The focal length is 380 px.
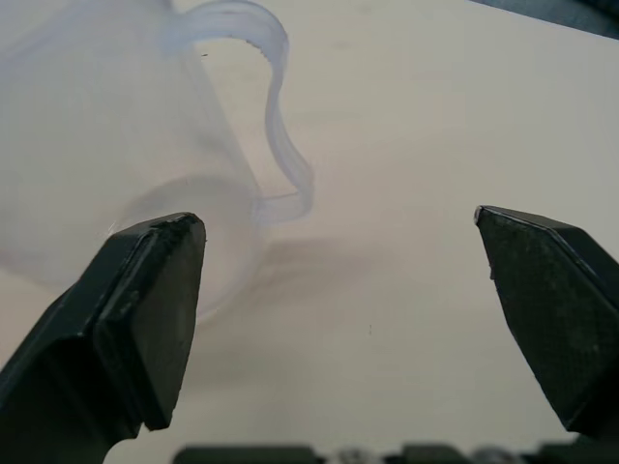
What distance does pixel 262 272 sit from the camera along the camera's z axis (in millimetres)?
169

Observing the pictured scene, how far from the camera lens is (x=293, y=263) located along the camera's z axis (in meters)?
0.17

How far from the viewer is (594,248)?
2.65 inches

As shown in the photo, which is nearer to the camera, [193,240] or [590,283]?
[590,283]

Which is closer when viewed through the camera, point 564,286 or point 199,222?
point 564,286

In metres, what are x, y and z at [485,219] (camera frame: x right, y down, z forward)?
(0.044, -0.002, 0.095)

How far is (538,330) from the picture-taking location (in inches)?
2.90

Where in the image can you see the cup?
(117,145)

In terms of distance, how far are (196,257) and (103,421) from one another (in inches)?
1.50

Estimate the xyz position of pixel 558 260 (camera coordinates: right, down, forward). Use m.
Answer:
(0.045, 0.006, 0.067)

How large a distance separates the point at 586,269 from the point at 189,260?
2.94 inches

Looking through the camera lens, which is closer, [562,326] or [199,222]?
[562,326]

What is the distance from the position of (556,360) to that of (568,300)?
12 millimetres

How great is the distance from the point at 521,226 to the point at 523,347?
1.00 inches

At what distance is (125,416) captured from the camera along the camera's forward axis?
0.204 feet

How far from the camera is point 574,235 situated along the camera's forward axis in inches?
2.77

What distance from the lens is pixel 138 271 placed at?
6.2 centimetres

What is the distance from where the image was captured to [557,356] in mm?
68
